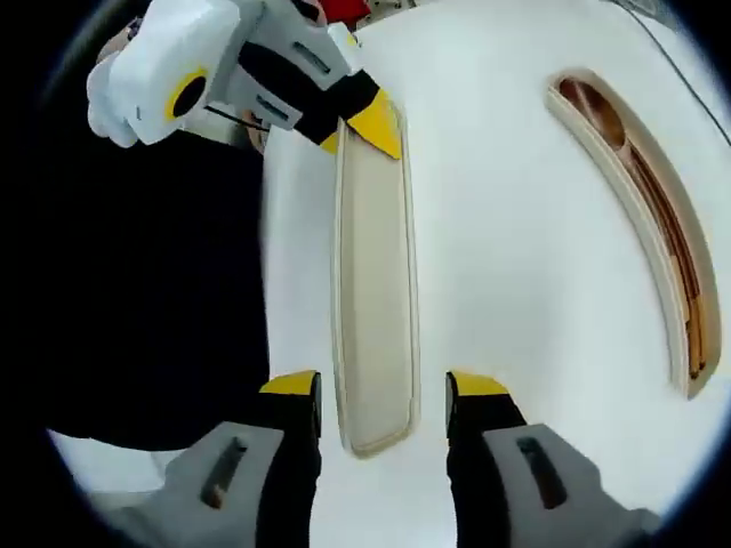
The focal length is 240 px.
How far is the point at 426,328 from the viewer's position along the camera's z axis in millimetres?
142

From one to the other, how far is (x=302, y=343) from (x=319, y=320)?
0.095ft

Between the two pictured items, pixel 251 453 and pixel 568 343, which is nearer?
pixel 251 453

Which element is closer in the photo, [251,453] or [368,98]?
[251,453]

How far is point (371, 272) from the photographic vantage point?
12.9cm

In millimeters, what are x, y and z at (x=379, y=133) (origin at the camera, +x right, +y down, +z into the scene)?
(1, -89, 142)

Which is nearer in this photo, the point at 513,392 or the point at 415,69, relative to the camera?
the point at 513,392

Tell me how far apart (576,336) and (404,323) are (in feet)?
0.337

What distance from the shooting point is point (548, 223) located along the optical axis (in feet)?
0.370

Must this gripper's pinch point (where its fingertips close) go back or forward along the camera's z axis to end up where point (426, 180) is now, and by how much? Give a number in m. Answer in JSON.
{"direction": "forward", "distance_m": 0.026}

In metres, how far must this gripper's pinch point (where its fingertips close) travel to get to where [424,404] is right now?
0.038

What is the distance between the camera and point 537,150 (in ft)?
0.383

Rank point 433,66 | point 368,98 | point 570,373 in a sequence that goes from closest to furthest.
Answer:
point 570,373
point 368,98
point 433,66

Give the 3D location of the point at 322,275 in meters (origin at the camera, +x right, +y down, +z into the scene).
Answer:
(-0.043, 0.006, 0.186)

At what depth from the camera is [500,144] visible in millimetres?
129

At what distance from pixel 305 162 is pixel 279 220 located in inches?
2.52

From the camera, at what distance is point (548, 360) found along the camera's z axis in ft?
0.342

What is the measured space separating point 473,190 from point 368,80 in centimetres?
9.9

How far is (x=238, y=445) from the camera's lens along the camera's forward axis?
49 mm

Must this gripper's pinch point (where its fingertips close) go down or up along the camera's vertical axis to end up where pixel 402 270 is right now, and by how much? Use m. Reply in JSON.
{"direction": "up", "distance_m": 0.054}

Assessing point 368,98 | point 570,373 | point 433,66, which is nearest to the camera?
point 570,373

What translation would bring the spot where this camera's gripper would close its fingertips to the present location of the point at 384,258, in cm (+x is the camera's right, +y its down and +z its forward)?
(-0.8, -6.0, 0.7)

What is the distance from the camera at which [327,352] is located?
0.575ft

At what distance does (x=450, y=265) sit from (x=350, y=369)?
8.2cm

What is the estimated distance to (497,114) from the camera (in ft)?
0.429

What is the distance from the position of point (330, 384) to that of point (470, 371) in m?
0.106

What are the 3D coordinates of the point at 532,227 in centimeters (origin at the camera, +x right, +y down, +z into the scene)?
(8.9, -2.3, 11.8)
